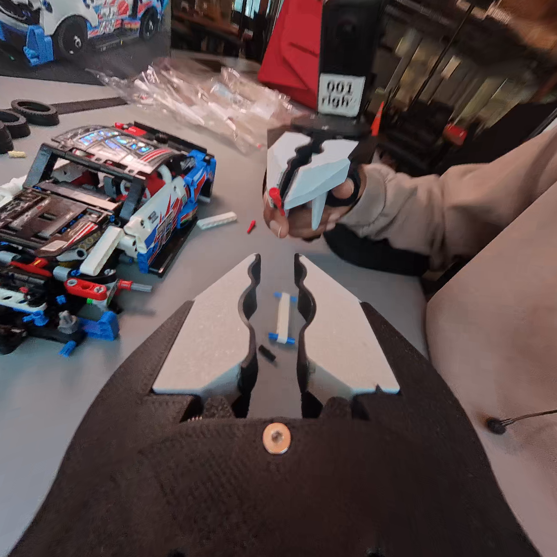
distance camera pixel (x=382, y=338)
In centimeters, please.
7.9 centimeters.
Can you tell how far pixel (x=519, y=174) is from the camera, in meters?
0.259 meters.
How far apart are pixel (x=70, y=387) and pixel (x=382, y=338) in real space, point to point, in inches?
6.8 inches.
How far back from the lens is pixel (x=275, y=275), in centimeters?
26.0 centimeters.
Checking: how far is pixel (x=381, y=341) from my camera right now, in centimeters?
7.8 centimeters.
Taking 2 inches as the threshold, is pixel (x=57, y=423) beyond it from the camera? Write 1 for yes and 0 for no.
1
